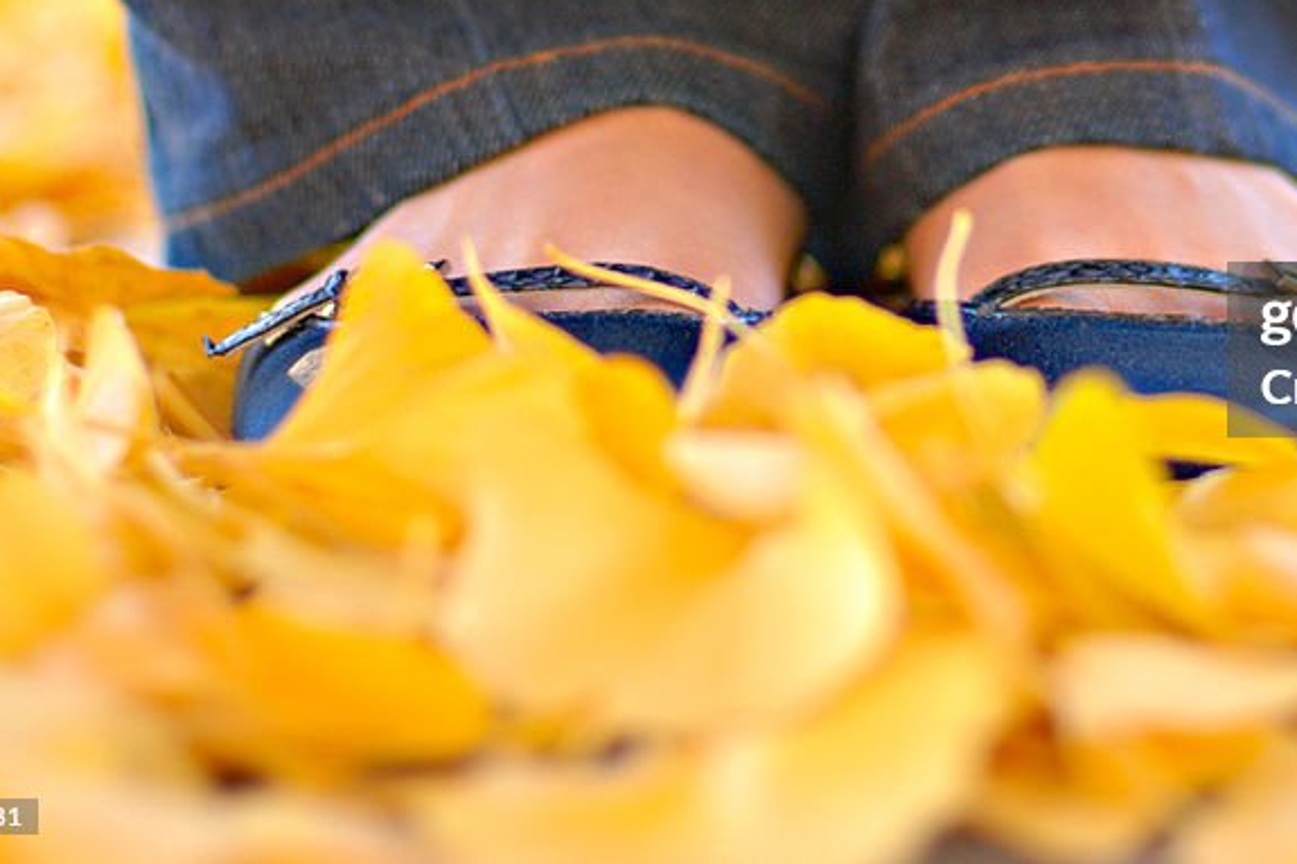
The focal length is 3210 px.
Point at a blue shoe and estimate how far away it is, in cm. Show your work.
Location: (601, 330)
Edge pixels: (213, 355), (763, 312)
Span in the image = √((763 − 213)² + (355 − 312)²) = 552 px
Real span ≈ 9.2 cm
Distance = focal length × real span / span in the image = 3210 × 9.2 / 552 = 53.5 cm
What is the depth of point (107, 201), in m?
0.736
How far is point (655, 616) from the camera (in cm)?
41.8
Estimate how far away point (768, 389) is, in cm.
45.7
